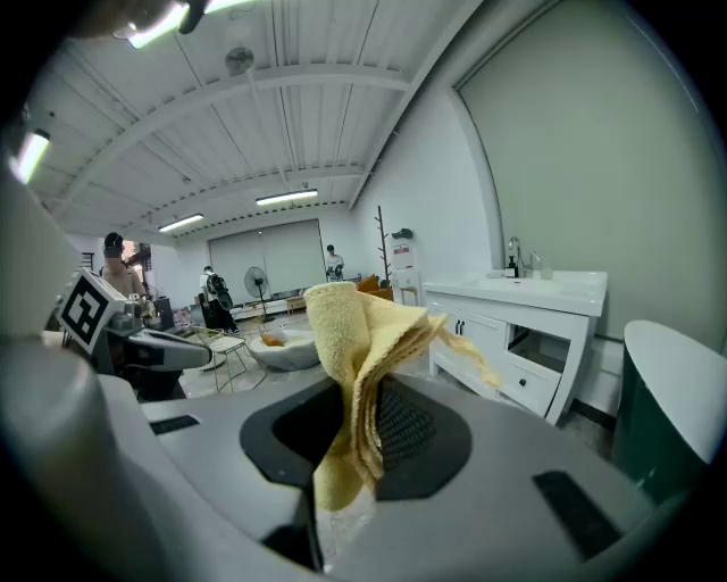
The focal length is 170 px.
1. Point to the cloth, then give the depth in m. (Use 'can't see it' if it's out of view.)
(352, 340), 0.1 m
